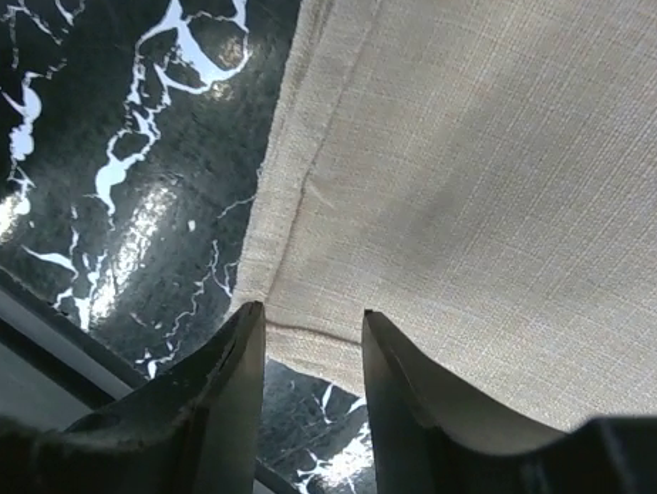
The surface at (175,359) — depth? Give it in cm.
21.6 centimetres.
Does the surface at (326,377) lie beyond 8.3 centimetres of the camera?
Yep.
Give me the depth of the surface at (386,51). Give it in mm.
134 millimetres.
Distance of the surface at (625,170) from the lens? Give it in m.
0.131 metres.
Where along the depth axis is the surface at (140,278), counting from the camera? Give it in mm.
199 millimetres.
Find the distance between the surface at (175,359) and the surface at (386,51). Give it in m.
0.143 metres.
